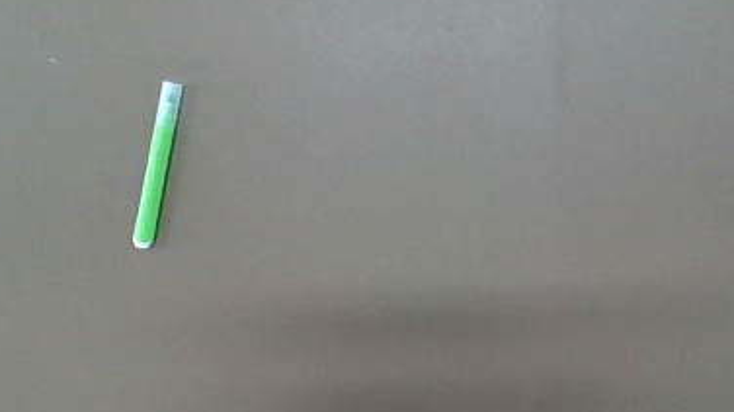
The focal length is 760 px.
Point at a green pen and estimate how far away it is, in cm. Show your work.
Location: (168, 96)
Endpoints: (142, 249), (173, 82)
Apparent span = √((173 - 142)² + (249 - 82)²) = 170 px
True span ≈ 13.2 cm
Distance = focal length × true span / apparent span = 760 × 13.2 / 170 = 59.0 cm
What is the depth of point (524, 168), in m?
0.562
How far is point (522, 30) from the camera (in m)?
0.548
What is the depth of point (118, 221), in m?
0.592
